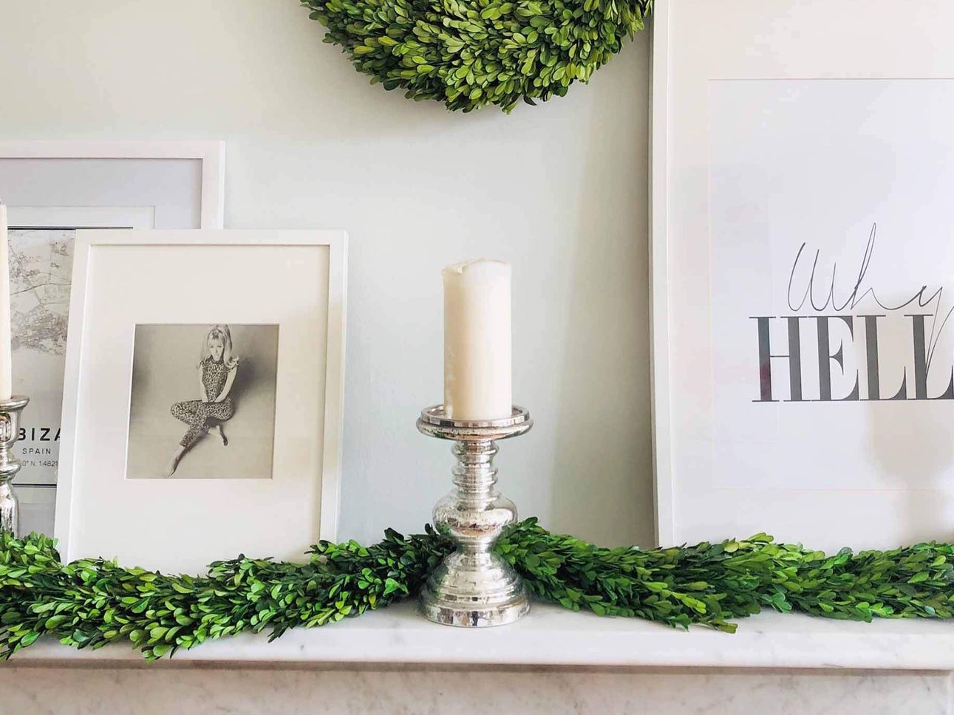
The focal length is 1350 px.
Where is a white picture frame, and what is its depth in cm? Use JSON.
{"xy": [111, 381], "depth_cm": 134.8}
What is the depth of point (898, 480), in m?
1.349
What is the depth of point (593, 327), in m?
1.413
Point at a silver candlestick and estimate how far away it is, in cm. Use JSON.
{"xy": [474, 526], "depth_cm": 124.7}
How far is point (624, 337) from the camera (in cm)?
141.0
